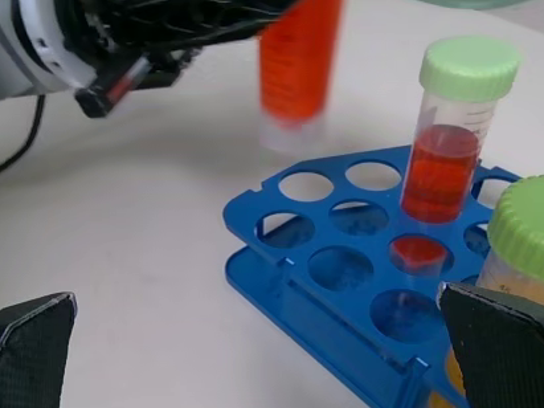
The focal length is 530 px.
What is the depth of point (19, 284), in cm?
30.3
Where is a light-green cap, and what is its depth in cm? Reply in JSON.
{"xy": [465, 68], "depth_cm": 19.7}
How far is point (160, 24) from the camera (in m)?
0.189
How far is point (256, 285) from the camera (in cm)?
28.4
